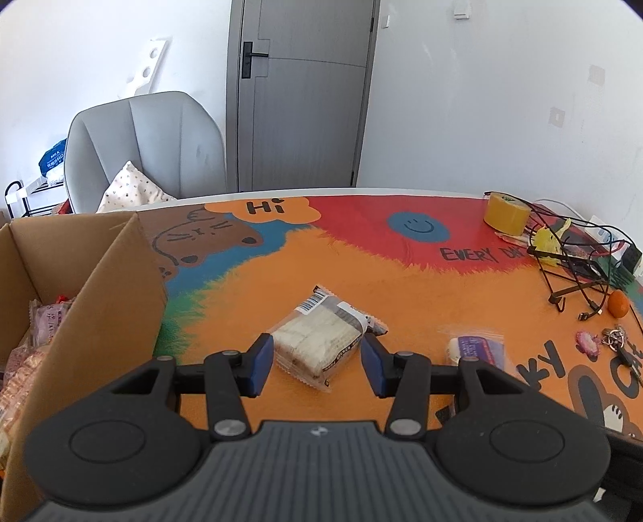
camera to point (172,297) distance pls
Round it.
~10 in.
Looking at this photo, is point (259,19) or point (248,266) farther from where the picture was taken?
Point (259,19).
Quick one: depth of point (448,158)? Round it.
~43 in.
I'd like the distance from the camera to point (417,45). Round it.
~43 in.
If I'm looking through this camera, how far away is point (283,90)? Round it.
~61 in.
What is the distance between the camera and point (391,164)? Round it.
~61 in.
